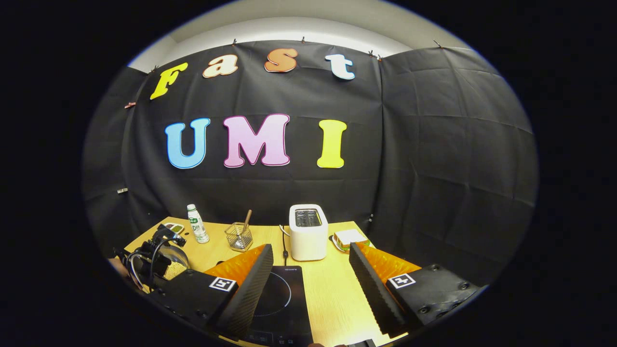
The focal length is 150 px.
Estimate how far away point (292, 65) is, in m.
0.753
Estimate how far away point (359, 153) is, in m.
0.952
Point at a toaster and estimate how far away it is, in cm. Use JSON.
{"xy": [309, 231], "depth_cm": 46.3}
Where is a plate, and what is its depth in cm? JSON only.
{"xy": [336, 246], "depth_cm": 57.0}
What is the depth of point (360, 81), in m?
0.869
